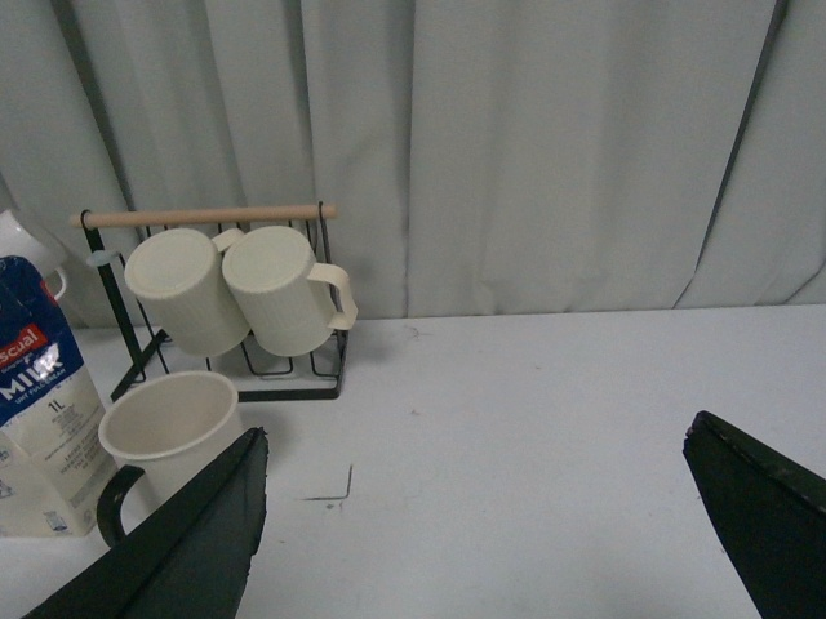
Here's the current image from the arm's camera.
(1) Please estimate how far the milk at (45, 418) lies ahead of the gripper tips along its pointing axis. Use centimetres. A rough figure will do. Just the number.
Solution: 18
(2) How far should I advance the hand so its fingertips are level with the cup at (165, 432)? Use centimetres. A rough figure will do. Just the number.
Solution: 24
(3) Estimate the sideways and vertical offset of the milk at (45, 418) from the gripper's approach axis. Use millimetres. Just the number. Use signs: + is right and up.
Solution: [-255, -161]
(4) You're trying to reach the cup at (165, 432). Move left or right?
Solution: left
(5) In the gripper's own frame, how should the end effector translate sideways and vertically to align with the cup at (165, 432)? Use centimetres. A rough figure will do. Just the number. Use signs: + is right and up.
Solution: [-21, -22]
